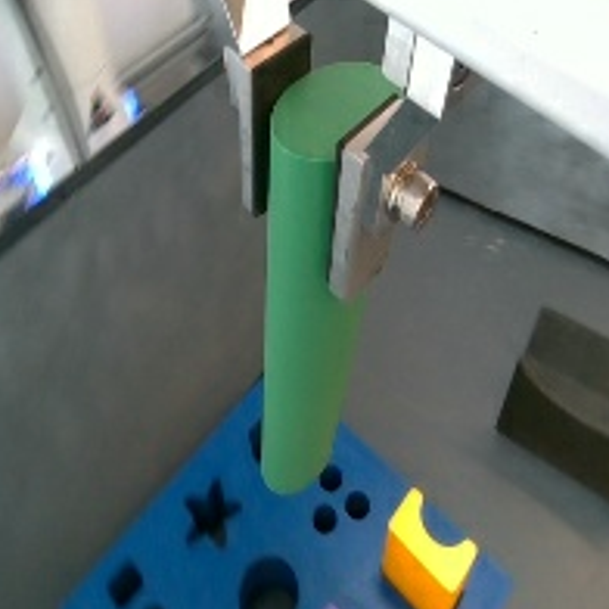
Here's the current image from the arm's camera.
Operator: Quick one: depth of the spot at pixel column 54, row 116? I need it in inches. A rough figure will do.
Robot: 21
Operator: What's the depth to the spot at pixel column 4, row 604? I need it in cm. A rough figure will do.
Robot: 34
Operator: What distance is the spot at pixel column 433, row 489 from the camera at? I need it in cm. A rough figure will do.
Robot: 43
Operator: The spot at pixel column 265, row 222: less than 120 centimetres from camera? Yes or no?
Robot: Yes.
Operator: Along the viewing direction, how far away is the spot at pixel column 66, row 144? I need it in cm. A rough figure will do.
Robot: 55
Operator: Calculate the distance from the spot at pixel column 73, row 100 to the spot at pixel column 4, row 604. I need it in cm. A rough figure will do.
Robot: 40
